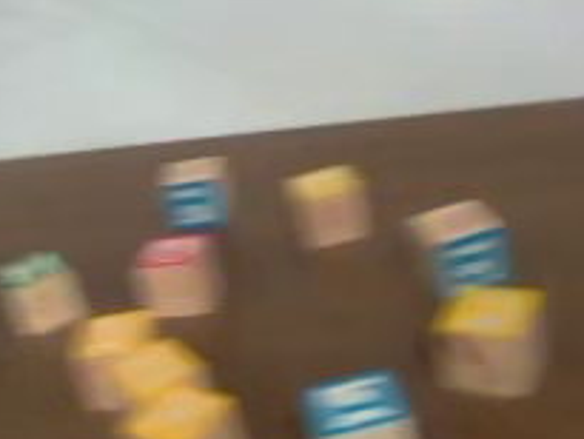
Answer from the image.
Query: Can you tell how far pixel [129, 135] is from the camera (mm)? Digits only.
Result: 684
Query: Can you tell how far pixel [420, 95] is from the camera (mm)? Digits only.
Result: 626
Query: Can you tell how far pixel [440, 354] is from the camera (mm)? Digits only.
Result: 400
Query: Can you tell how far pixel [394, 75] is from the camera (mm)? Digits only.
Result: 622
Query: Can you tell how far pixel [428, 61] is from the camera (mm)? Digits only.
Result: 612
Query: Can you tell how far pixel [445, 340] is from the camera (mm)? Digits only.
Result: 369
